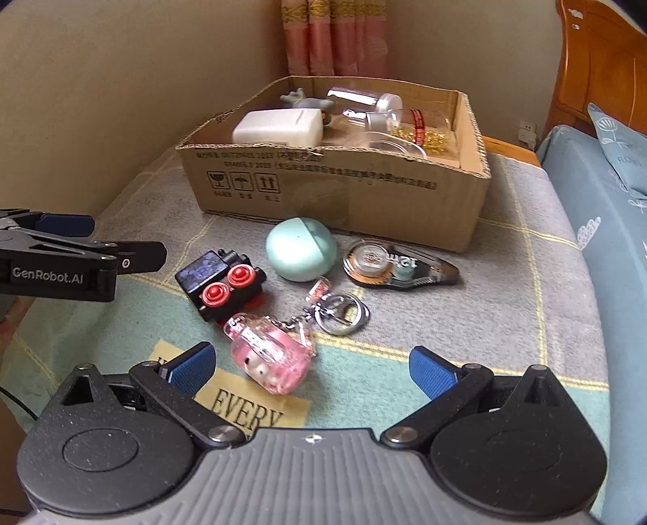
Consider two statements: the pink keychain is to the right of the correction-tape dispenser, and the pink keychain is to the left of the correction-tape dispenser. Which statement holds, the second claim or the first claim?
The second claim
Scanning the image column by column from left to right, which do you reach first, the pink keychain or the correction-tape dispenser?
The pink keychain
